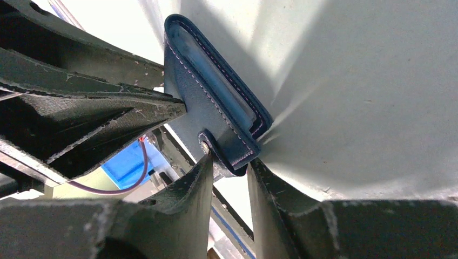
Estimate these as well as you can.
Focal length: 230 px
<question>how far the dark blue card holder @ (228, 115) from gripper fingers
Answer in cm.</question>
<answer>4</answer>
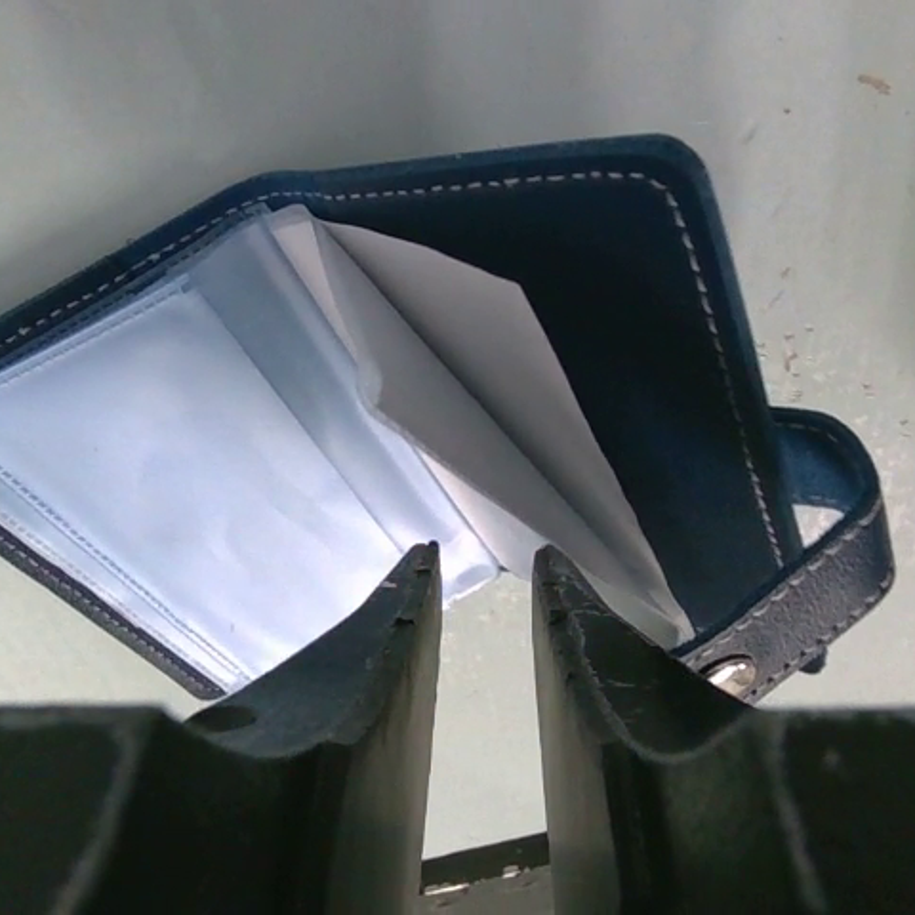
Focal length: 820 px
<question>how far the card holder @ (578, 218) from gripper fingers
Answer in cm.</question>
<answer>7</answer>
